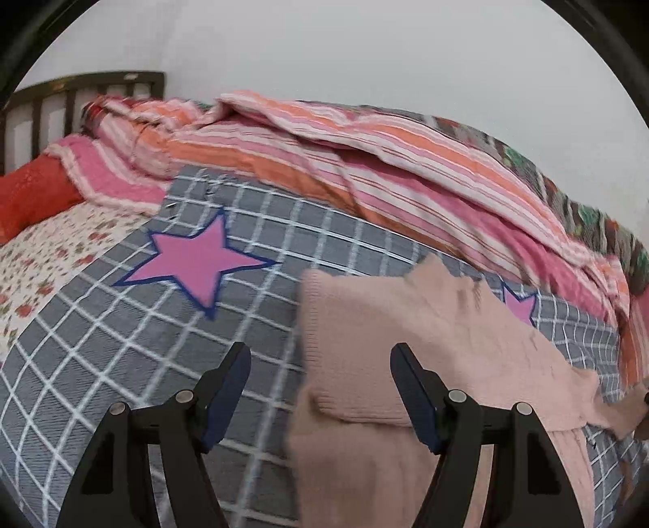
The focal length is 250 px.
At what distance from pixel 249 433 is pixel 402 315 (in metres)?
0.186

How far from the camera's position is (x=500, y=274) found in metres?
0.326

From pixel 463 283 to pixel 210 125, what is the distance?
1.639 ft

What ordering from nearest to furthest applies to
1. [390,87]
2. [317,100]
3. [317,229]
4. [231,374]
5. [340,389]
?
1. [231,374]
2. [340,389]
3. [317,229]
4. [390,87]
5. [317,100]

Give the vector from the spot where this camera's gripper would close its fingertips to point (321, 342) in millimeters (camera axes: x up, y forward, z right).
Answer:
(-12, 61, 1)

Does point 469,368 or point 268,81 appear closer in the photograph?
point 469,368

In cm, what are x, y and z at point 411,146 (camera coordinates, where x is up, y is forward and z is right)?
(19.9, 30.8, 13.2)

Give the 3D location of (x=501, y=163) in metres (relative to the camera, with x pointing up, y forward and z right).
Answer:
(0.226, 0.342, 0.342)

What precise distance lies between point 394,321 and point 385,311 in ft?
0.047

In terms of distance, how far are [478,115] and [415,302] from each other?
50.0cm

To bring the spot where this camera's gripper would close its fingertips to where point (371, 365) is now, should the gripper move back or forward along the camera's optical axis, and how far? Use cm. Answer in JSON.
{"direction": "forward", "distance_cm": 5.9}

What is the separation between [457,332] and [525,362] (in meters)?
0.120

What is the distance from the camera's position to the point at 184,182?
1.060ft

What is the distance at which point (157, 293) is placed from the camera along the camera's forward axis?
0.201m

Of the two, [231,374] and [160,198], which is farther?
[160,198]

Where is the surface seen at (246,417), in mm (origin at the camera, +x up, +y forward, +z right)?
(-86, 139, -48)

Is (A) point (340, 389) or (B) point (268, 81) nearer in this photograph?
(A) point (340, 389)

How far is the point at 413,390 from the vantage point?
3.33 inches

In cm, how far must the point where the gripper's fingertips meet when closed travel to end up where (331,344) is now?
6.5

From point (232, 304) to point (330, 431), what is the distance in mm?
142

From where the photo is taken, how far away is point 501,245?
313mm

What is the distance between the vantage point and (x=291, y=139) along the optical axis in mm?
331

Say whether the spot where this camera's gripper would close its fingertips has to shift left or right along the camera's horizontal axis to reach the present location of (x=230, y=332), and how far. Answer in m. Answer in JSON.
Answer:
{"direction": "left", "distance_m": 0.074}

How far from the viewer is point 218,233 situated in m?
0.308

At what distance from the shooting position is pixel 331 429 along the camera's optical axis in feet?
0.450

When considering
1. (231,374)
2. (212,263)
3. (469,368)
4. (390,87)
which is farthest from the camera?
(390,87)

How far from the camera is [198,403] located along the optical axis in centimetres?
6.9
